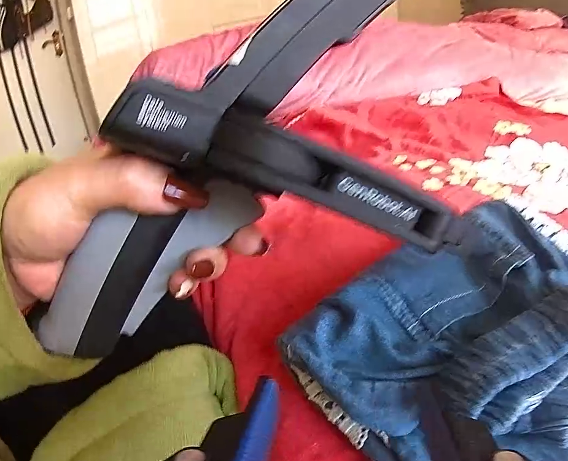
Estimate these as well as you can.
1.5 meters: is the spot at pixel (396, 37) farther than that from the camera? (yes/no)
Answer: no
What's the 3D distance the spot at pixel (436, 380) to the spot at pixel (331, 2)?
Answer: 0.161 meters
i need the depth for the spot at pixel (436, 380)
Answer: 0.143 meters
